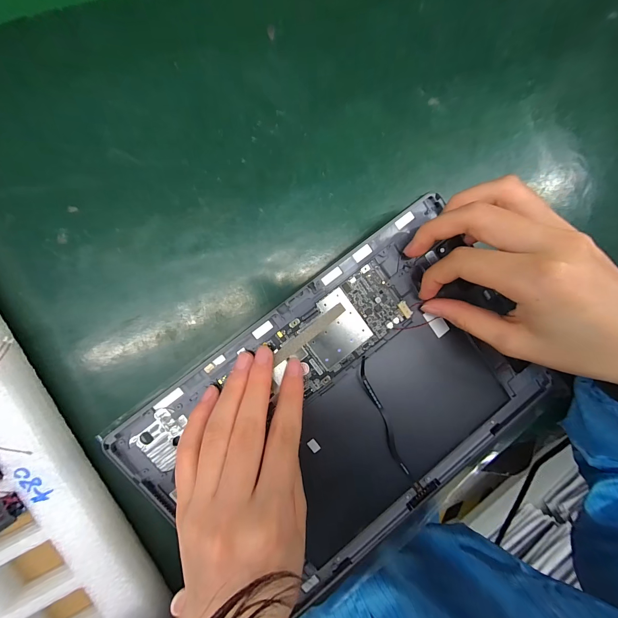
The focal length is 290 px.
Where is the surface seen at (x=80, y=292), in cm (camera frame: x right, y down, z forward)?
(-15.1, -1.1, 19.1)

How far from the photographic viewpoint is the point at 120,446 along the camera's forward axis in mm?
168

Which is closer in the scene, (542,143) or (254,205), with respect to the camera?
(254,205)

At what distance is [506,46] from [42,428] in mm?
415

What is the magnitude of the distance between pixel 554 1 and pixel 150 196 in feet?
1.113

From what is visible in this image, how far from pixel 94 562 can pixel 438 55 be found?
40.9cm

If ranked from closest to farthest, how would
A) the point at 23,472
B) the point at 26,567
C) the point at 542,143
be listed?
the point at 23,472 < the point at 26,567 < the point at 542,143

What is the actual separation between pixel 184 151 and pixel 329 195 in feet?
0.337

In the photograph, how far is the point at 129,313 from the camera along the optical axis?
197mm

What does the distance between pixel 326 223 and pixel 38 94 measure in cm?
19.6

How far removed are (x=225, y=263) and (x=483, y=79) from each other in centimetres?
24.2

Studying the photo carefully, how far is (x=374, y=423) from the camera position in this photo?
7.91 inches

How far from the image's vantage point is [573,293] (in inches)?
4.96

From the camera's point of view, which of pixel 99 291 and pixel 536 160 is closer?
pixel 99 291

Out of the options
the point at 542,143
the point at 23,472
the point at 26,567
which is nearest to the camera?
the point at 23,472

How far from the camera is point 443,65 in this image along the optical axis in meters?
0.216

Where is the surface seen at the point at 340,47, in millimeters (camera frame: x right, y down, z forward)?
(22, -183, 202)

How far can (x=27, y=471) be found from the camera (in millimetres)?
165

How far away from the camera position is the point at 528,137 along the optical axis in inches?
8.85

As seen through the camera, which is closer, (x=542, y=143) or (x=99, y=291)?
(x=99, y=291)

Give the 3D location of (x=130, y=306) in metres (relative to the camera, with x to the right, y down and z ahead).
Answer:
(-0.122, -0.002, 0.197)

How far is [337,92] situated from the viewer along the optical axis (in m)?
0.205

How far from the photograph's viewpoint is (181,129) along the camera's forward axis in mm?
194
